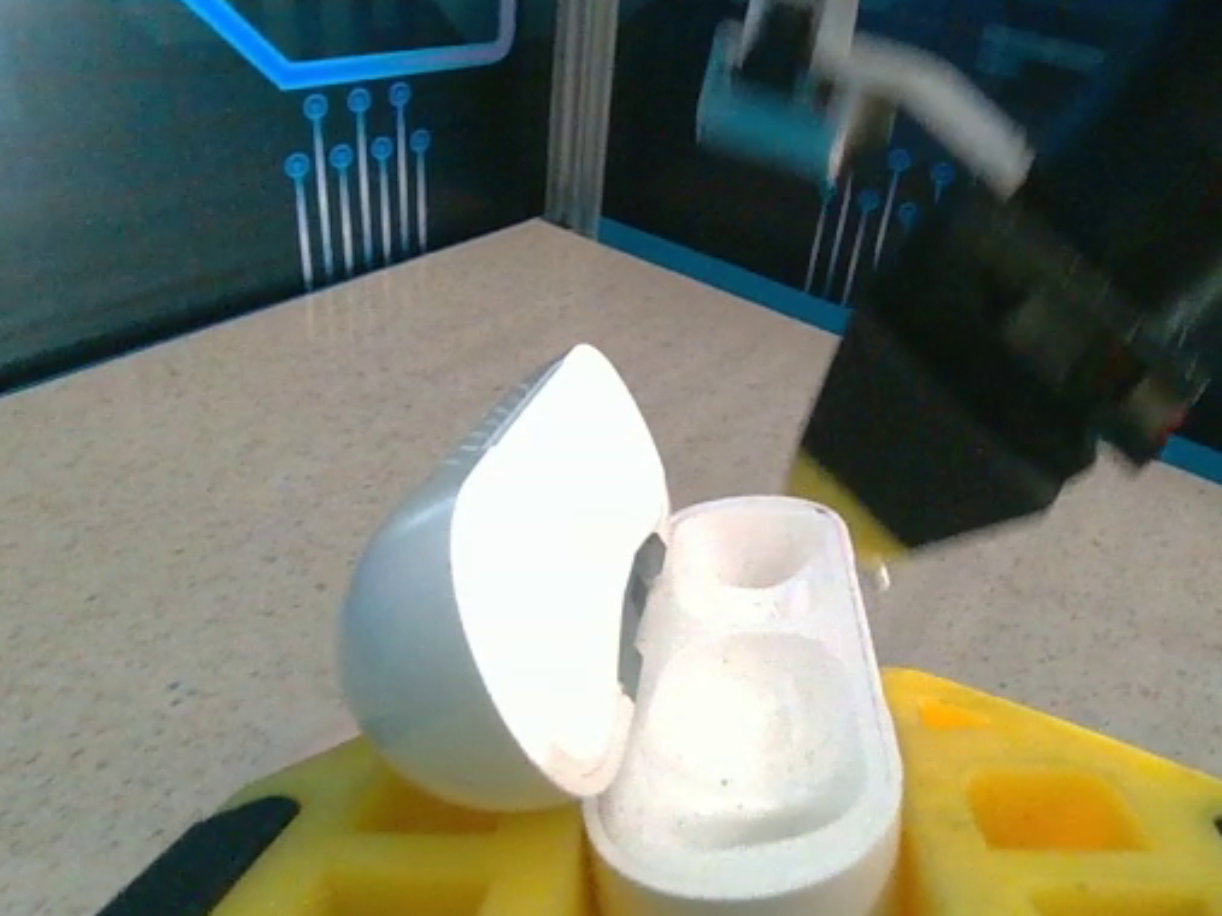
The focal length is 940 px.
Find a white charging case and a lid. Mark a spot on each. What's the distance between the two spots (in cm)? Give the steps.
White charging case: pixel (557, 639), depth ≈ 6.1 cm
Lid: pixel (562, 500), depth ≈ 7.2 cm
Difference across the image ≈ 0.8 cm
Depth difference = 7.2 - 6.1 = 1.1 cm
Distance = sqrt(difference across the image^2 + depth difference^2) = sqrt(0.8^2 + 1.1^2) = 1.4 cm
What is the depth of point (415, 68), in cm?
71.7
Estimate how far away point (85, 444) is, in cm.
49.3
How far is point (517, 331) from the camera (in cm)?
67.0
